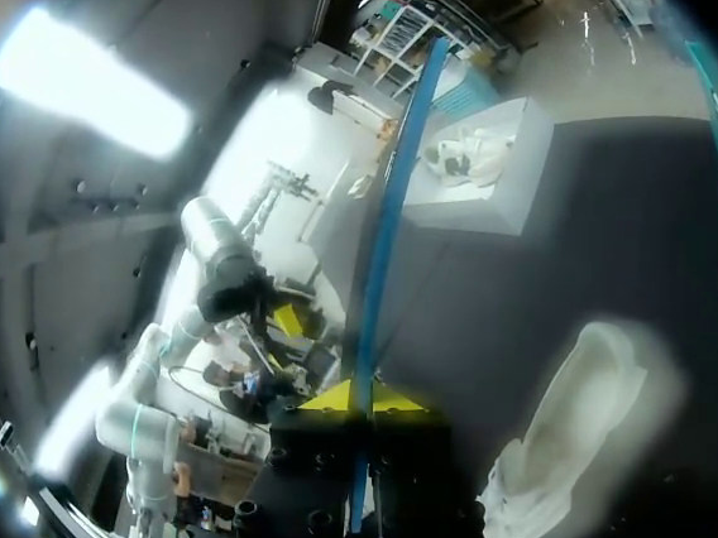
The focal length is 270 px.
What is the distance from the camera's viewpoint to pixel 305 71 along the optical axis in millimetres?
3879

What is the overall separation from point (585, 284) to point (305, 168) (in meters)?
4.592

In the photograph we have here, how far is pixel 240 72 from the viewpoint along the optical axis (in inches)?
137.96

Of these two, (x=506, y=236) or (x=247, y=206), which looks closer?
(x=506, y=236)

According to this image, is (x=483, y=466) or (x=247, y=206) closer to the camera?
(x=483, y=466)

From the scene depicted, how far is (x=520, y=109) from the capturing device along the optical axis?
0.394 m

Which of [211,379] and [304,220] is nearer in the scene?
[211,379]

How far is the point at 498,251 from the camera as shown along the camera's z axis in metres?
0.436

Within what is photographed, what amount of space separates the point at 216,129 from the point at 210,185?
100.2 cm

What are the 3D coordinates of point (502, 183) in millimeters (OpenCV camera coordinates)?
(231, -142, 373)

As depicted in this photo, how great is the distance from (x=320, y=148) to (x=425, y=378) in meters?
4.583

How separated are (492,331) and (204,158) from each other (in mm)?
4784

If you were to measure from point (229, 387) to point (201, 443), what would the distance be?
278.0 cm

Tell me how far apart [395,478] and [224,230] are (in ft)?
1.512

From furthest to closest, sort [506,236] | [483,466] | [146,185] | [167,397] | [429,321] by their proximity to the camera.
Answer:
[167,397] > [146,185] > [429,321] > [506,236] > [483,466]

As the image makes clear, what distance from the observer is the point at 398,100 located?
4.385 metres

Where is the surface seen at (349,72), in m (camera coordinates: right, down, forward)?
(-0.200, -3.699, 4.020)

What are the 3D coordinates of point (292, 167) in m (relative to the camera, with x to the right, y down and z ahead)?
(-1.134, -1.747, 4.251)

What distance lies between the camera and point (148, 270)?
3625mm

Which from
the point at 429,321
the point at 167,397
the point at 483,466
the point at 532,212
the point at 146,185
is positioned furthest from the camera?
the point at 167,397

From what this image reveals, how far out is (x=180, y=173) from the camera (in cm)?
356.3

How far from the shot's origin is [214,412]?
151.55 inches

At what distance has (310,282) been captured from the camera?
4729 millimetres
